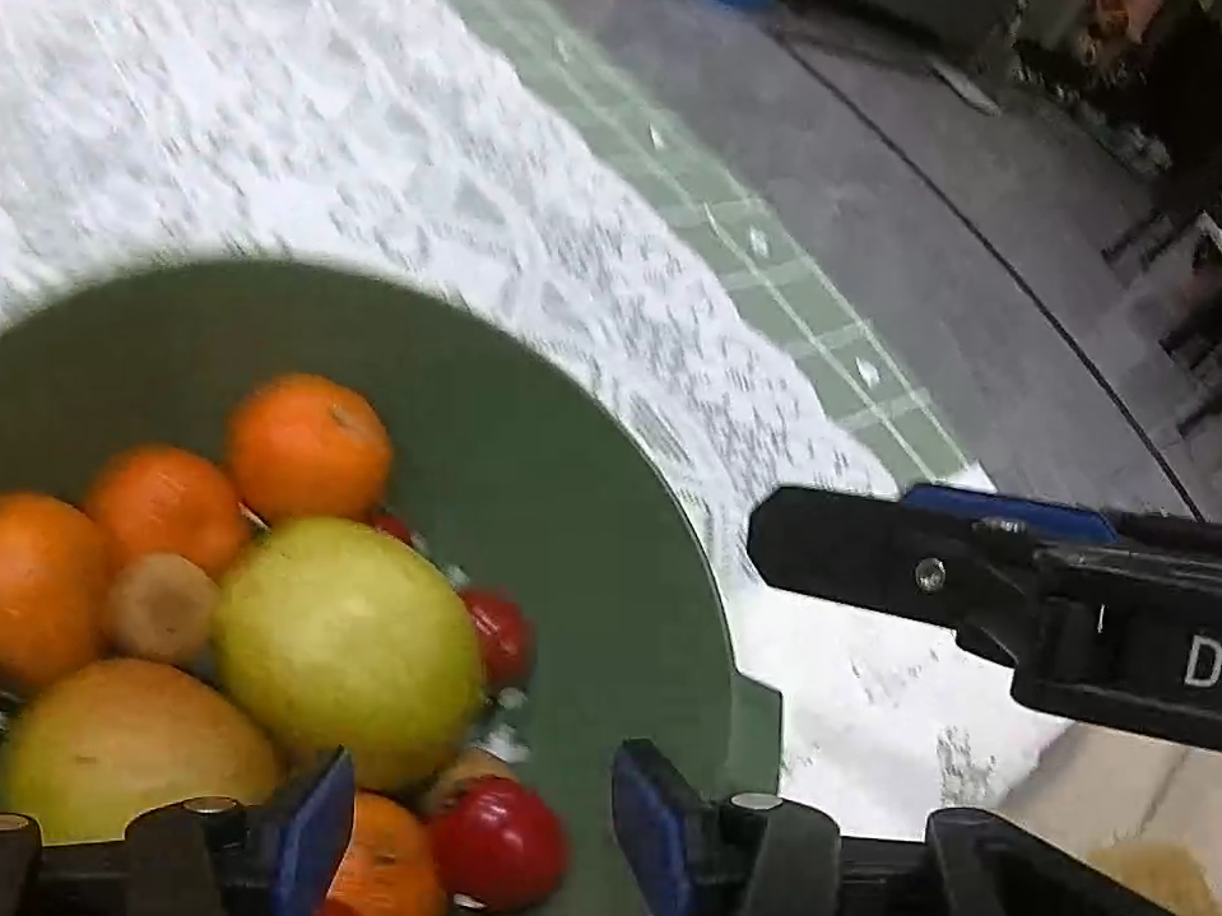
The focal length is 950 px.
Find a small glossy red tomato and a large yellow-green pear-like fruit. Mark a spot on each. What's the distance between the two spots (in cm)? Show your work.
Small glossy red tomato: pixel (497, 844), depth ~ 21.2 cm
Large yellow-green pear-like fruit: pixel (351, 650), depth ~ 21.5 cm
Offset across the image ~ 5.6 cm
Depth offset = 21.5 - 21.2 = 0.3 cm
Total distance = sqrt(offset across the image**2 + depth offset**2) = sqrt(5.6**2 + 0.3**2) = 5.6 cm
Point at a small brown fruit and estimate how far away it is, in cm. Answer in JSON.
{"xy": [159, 601], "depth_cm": 21.4}
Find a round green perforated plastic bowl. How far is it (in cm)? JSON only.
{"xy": [605, 503], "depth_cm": 25.8}
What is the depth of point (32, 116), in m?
0.365
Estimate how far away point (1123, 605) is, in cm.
9.9
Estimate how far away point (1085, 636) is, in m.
0.102
